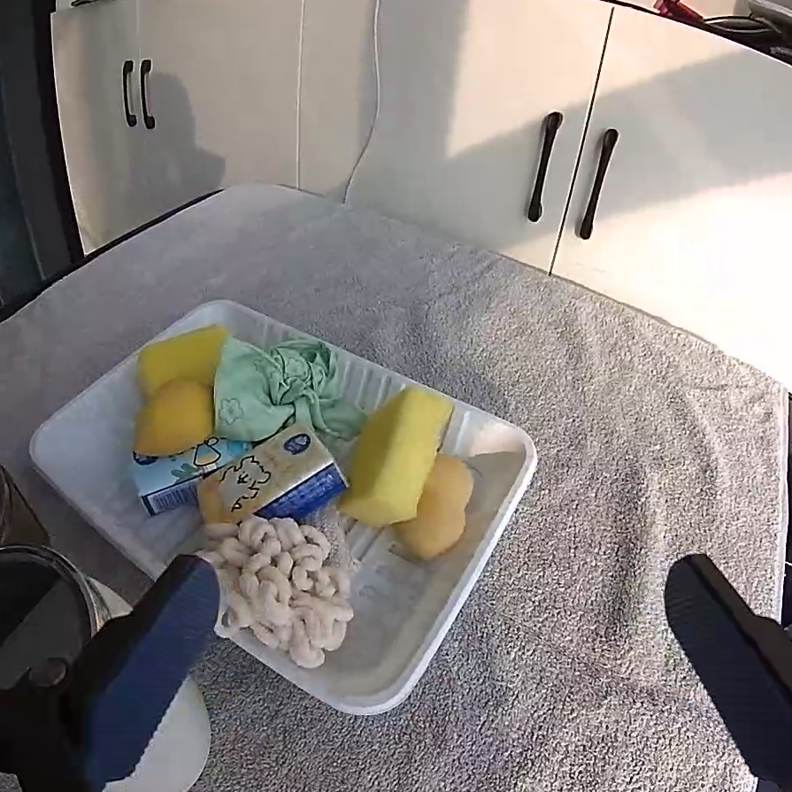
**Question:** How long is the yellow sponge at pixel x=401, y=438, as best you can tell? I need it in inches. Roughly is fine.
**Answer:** 3 inches

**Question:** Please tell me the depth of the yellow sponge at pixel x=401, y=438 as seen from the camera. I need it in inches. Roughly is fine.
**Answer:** 11 inches

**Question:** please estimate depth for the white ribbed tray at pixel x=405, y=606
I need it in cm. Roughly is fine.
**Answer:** 27 centimetres

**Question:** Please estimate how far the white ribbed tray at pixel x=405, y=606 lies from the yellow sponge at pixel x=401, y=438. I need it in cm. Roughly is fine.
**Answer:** 9 centimetres

